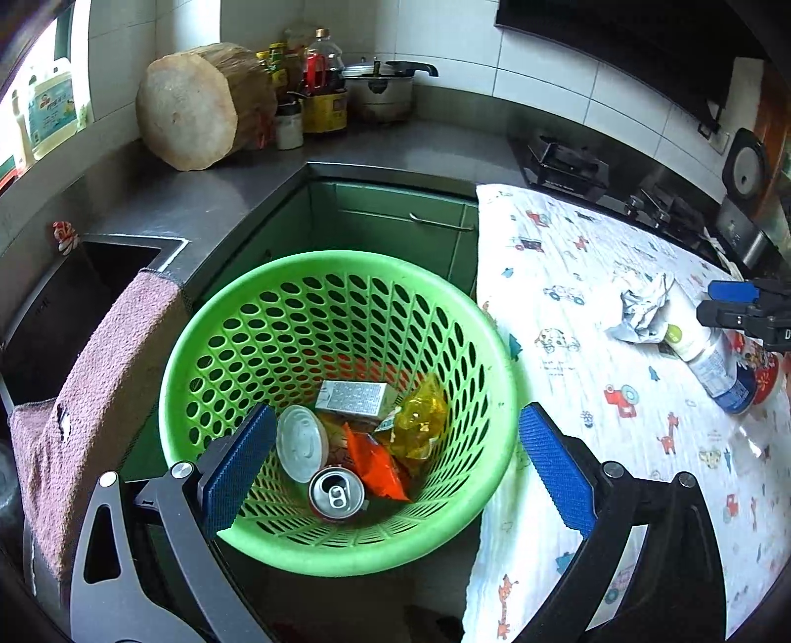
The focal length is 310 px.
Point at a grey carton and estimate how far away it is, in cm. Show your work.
Pixel: (357, 397)
Opposite edges: (354, 419), (358, 381)
Apparent size = sqrt((358 - 354)^2 + (419 - 381)^2) = 38 px
Actual size ≈ 4.6 cm
Depth = focal length * actual size / apparent size = 310 * 4.6 / 38 = 37.5 cm
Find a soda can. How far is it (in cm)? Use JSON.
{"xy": [337, 493], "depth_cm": 25.8}
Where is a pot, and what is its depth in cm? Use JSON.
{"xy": [383, 92], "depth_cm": 63.5}
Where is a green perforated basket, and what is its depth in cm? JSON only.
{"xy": [336, 549], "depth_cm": 13.5}
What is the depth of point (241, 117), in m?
0.410
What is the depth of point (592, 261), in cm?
34.4
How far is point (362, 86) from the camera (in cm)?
62.0
